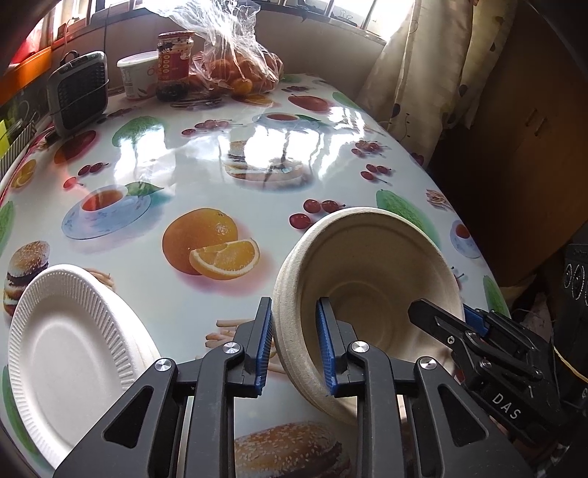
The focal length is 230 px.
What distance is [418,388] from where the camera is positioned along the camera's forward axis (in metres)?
0.057

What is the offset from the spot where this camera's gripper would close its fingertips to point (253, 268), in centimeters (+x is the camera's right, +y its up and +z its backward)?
(-3.0, 1.8, -4.2)

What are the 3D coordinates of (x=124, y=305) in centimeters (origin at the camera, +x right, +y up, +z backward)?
(-11.1, -3.8, -11.6)

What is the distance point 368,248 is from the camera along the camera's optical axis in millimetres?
149

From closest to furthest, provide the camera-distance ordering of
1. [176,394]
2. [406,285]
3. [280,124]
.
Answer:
[176,394]
[406,285]
[280,124]

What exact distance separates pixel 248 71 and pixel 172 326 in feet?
1.377

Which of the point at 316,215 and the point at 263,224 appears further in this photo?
the point at 316,215

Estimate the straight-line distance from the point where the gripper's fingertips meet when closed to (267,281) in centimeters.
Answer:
4.4

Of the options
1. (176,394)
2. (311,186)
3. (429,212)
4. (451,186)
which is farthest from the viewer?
(451,186)

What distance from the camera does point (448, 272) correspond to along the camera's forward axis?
0.134 m

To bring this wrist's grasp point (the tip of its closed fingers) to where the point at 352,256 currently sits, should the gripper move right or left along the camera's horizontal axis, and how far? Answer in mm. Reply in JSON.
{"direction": "right", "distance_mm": 40}

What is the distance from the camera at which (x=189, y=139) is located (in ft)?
0.796

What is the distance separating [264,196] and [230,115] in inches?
7.20

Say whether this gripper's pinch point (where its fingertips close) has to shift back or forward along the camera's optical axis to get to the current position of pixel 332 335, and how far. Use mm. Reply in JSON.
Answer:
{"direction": "back", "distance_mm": 43}

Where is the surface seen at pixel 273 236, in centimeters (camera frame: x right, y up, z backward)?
(-1.7, 0.9, -19.3)

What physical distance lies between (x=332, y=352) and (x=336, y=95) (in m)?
0.536

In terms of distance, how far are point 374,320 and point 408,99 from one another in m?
0.563

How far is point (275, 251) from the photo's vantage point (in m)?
0.186

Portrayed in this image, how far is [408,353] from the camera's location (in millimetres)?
137

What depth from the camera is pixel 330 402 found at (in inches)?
3.18

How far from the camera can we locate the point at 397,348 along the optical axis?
0.475ft

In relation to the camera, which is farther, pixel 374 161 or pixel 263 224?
pixel 374 161

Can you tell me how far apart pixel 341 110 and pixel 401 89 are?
21.9cm

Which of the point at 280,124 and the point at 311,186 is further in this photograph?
the point at 280,124

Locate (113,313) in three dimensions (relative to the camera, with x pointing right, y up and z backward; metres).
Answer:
(-0.100, -0.037, -0.093)

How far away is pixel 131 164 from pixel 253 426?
27.9cm

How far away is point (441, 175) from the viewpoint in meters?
0.792
